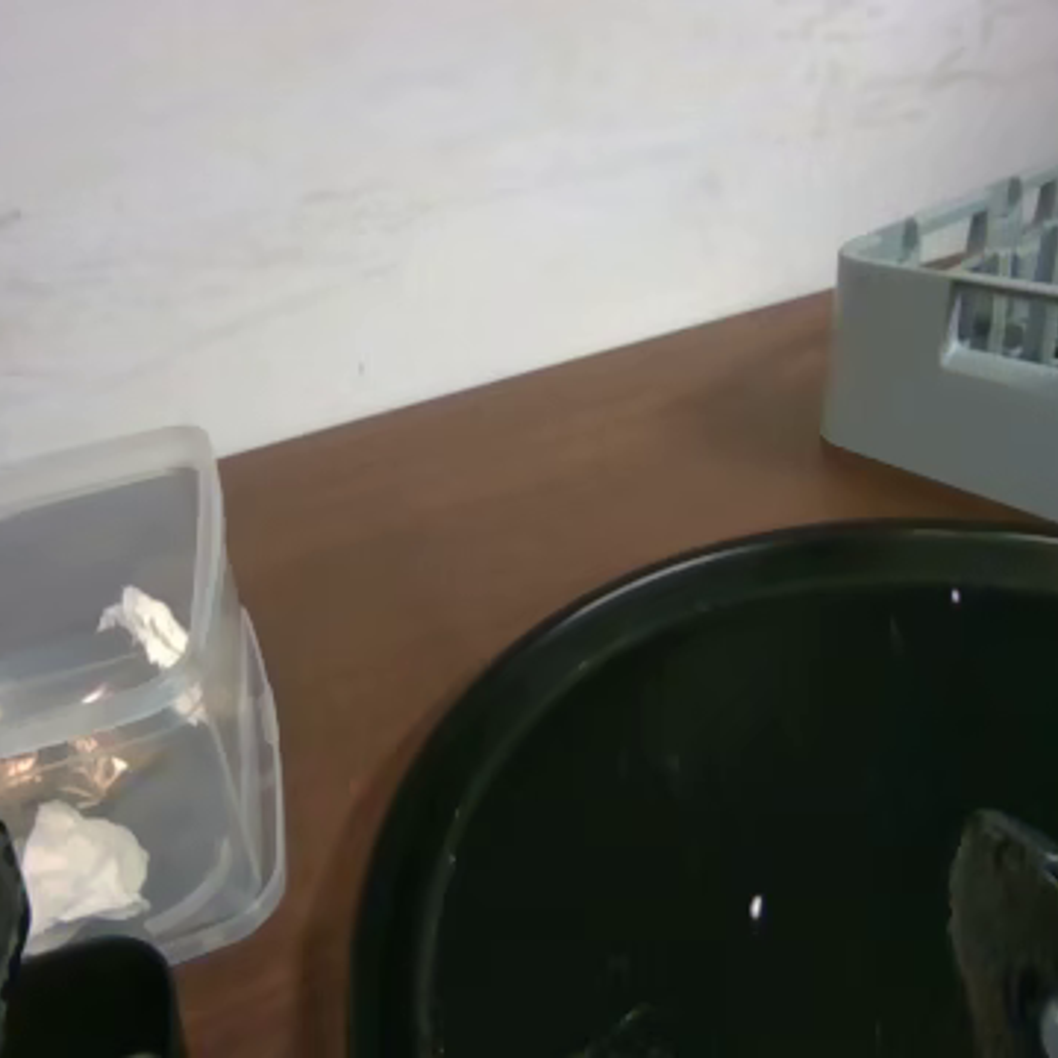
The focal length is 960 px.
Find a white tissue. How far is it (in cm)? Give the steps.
Location: (83, 856)
Edge pixels: (78, 811), (92, 916)
Size in the image = √((92 − 78)² + (916 − 811)²) = 106 px
Real size ≈ 3.2 cm
Depth = focal length × real size / size in the image = 960 × 3.2 / 106 = 29.0 cm
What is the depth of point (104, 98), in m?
0.510
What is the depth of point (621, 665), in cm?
38.2
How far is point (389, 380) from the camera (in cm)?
63.8
